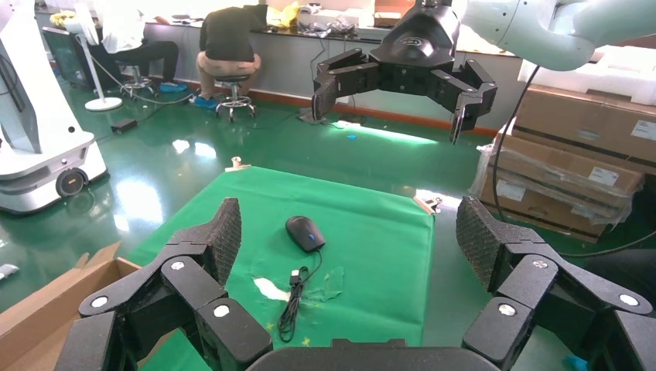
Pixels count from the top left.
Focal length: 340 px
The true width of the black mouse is 6 cm.
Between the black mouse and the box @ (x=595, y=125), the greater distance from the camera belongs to the box.
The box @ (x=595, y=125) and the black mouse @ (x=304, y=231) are 88 cm apart.
